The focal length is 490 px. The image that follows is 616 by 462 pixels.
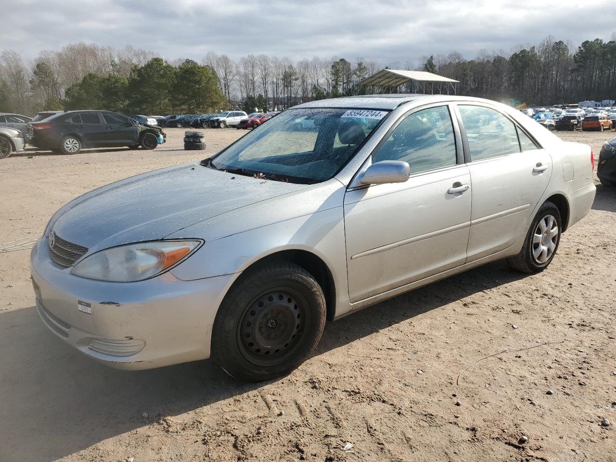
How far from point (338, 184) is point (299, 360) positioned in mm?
1127

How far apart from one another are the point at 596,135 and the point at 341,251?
33.5 metres

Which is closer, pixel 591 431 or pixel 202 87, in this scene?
pixel 591 431

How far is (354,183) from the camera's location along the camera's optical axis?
10.3 feet

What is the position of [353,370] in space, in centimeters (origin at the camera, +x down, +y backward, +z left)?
(87, -308, -28)

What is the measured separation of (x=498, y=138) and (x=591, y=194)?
61.8 inches

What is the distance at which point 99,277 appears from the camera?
255 centimetres

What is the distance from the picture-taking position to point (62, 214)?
335 cm

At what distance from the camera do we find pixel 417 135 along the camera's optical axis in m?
3.62

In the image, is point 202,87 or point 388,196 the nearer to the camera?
point 388,196

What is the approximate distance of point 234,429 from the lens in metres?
2.52

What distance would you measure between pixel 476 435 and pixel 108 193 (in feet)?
9.20

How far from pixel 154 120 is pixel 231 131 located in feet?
42.1

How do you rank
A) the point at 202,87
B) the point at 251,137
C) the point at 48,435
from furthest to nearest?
the point at 202,87
the point at 251,137
the point at 48,435

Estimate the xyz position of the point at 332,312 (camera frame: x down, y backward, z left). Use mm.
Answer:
(526, -3184, -161)

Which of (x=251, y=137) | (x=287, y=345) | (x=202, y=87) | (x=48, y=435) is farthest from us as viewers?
(x=202, y=87)

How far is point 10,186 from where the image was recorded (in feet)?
33.2

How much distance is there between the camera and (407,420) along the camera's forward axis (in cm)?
257

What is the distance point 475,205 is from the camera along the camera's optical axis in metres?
3.76

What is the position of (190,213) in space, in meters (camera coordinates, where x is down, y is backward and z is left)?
(-0.10, -2.78, 0.66)

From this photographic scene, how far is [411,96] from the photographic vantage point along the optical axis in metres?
3.95

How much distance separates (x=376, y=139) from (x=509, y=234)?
5.26 ft

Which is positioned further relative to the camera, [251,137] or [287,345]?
[251,137]
